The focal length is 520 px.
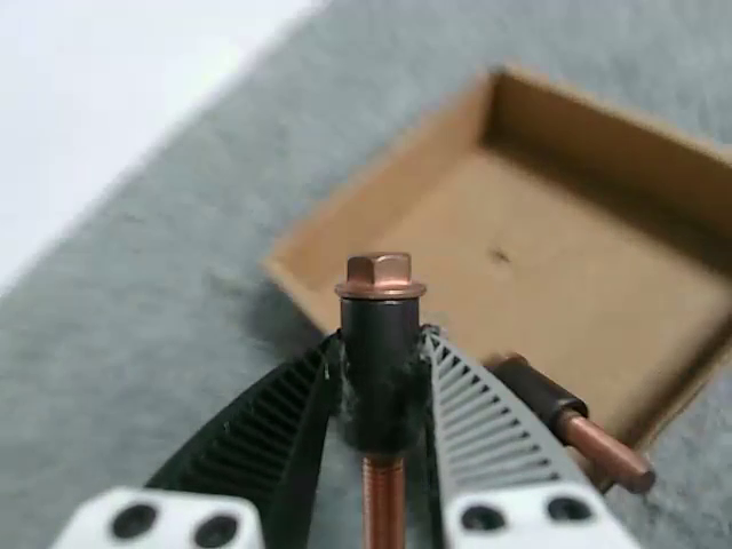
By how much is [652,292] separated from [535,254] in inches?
1.94

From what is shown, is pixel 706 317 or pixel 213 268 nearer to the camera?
pixel 706 317

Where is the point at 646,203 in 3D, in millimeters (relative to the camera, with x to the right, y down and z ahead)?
(128, -33, 235)

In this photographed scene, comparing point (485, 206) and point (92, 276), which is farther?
point (92, 276)

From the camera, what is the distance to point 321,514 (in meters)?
0.20

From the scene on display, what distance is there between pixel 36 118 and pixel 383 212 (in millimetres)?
222

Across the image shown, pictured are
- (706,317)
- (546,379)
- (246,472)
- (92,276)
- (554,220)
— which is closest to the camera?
(246,472)

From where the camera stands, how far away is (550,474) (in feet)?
0.26

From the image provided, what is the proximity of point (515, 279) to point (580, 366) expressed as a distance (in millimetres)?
48

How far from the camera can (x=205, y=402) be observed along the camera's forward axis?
9.45 inches

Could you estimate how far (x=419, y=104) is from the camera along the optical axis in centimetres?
32.4

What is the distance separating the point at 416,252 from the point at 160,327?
14.1 centimetres

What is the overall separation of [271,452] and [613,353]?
15.8 cm

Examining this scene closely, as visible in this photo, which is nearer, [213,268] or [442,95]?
[213,268]

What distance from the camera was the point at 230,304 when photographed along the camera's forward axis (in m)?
0.27

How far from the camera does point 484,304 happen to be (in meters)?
0.23

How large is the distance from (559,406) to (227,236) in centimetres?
20.7

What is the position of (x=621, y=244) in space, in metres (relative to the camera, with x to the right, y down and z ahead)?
(0.113, -0.014, 0.228)

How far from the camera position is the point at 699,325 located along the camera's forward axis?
199 mm

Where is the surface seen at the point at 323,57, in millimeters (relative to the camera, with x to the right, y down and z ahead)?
(-30, -163, 385)

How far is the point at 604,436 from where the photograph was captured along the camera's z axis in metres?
0.15

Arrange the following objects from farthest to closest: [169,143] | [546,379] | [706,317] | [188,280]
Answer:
[169,143] > [188,280] > [706,317] > [546,379]

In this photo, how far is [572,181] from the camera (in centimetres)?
25.5
